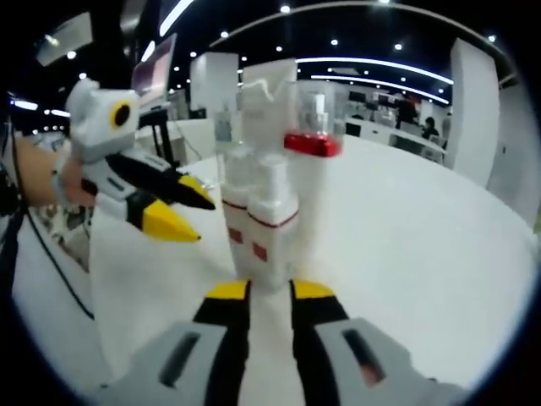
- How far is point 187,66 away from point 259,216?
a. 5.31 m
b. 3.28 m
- a. 5.31 m
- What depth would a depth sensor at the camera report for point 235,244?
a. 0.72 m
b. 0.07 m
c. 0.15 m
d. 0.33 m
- c. 0.15 m
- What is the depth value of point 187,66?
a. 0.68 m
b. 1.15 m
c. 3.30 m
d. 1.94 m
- c. 3.30 m
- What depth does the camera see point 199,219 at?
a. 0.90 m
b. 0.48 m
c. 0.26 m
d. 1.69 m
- c. 0.26 m
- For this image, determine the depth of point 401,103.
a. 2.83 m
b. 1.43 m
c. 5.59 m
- a. 2.83 m
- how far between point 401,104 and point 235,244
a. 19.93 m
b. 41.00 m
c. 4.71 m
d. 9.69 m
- c. 4.71 m
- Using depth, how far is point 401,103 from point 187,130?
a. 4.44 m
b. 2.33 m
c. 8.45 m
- a. 4.44 m
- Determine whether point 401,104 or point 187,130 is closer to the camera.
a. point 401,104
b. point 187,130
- b. point 187,130
